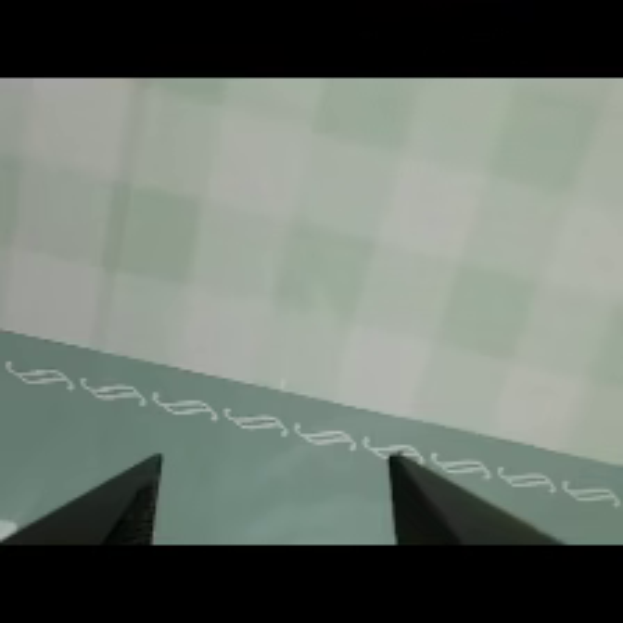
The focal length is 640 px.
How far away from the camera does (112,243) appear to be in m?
0.288

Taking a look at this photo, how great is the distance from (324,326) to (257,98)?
0.105 metres

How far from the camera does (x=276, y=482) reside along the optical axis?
0.324 metres

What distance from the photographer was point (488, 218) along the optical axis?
0.948 ft

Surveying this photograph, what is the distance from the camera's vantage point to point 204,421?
0.314 m

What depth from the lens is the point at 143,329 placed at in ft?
0.982

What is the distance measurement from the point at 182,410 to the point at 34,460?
7.8cm

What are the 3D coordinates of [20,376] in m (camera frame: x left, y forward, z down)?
(0.119, 0.304, 0.014)

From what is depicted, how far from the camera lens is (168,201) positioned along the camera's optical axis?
0.284 meters

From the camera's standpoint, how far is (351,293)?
29.7 cm

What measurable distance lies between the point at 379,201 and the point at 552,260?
8.5 centimetres

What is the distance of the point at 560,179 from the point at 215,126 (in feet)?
0.508

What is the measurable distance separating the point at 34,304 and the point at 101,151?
3.00 inches

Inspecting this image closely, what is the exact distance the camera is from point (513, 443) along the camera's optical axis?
321 mm

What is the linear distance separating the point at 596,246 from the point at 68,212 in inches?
9.44

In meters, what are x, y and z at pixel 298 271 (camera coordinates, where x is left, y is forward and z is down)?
(-0.013, 0.294, -0.035)

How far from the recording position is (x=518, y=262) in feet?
0.967

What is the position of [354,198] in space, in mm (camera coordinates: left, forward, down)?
(-38, 285, -67)
